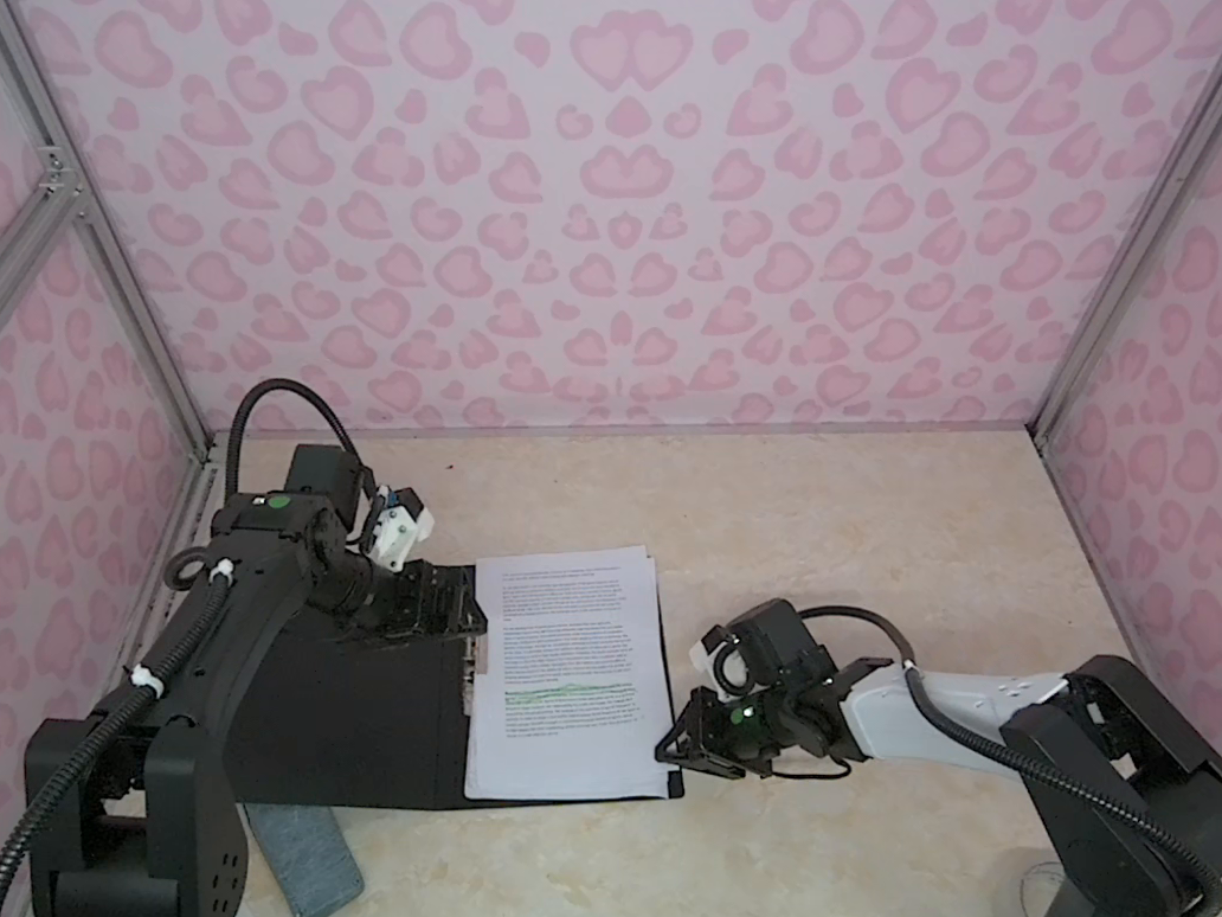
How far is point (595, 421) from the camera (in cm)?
125.0
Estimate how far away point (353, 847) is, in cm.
87.3
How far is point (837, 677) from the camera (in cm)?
72.9
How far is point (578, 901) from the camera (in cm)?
84.1
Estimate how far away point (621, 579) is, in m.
1.07
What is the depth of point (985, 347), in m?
1.17
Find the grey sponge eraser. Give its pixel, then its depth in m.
(319, 877), 0.826 m
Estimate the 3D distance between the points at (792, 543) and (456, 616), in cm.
50.8
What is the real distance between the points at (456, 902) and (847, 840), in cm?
38.7
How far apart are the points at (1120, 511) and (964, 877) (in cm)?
54.3
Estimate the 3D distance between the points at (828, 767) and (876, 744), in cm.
26.9
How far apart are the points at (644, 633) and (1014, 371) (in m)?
0.64
